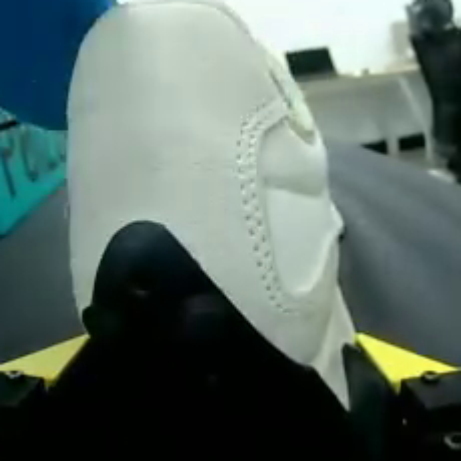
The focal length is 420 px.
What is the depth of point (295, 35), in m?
3.09
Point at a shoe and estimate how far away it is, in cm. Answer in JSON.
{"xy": [195, 139], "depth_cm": 8.0}
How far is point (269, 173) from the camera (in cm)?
8.6
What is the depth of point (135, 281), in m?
0.08
